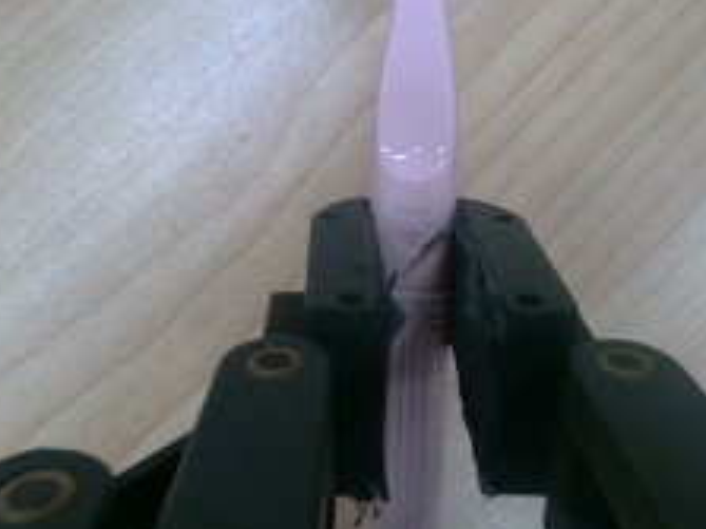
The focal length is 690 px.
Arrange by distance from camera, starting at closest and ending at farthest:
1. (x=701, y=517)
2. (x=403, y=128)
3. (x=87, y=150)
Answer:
(x=701, y=517) < (x=403, y=128) < (x=87, y=150)

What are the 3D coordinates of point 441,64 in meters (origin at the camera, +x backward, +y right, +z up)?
(-0.099, 0.013, 0.029)

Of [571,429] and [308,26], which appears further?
[308,26]

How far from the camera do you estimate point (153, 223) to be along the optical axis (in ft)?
0.46

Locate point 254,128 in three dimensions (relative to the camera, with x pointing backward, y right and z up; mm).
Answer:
(-140, -20, 28)

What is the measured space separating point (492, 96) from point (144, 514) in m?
0.11

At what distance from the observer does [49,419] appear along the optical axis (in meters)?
0.14

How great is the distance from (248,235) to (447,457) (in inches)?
2.51

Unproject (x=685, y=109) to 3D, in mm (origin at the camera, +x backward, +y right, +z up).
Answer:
(-148, 72, 34)

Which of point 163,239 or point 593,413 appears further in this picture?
point 163,239

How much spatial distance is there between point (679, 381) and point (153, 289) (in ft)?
0.34

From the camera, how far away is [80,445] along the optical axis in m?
0.14

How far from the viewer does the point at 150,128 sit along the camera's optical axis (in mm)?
138

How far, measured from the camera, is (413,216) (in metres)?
0.10

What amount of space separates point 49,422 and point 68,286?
29mm

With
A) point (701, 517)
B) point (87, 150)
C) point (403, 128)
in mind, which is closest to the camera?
point (701, 517)

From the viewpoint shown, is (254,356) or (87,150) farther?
(87,150)

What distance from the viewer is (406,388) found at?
10.4 centimetres

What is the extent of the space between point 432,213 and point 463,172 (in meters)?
0.05

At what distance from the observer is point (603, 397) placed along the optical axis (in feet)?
0.23

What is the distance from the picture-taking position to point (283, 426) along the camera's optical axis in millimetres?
66

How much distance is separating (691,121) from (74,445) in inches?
5.84

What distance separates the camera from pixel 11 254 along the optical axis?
138 mm
